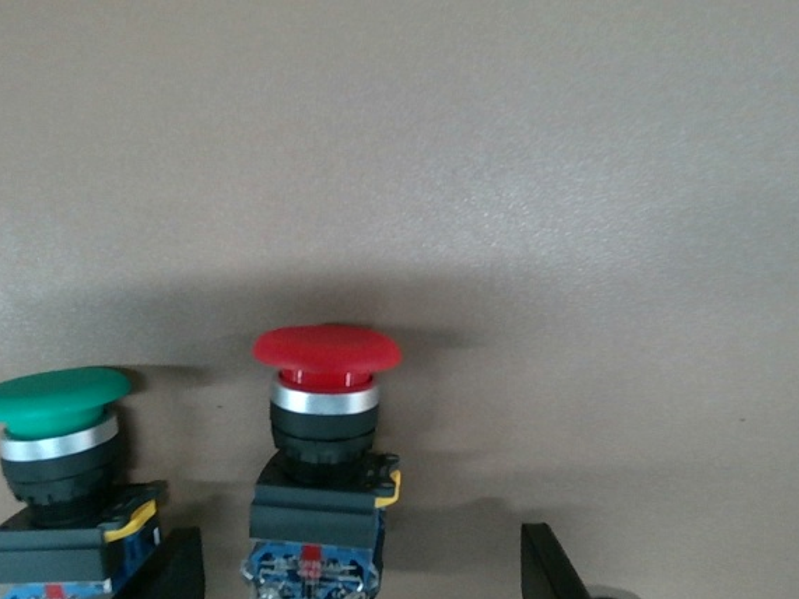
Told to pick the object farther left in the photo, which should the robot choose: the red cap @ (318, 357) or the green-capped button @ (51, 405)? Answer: the green-capped button
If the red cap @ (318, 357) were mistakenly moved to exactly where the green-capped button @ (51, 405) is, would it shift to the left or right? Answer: left
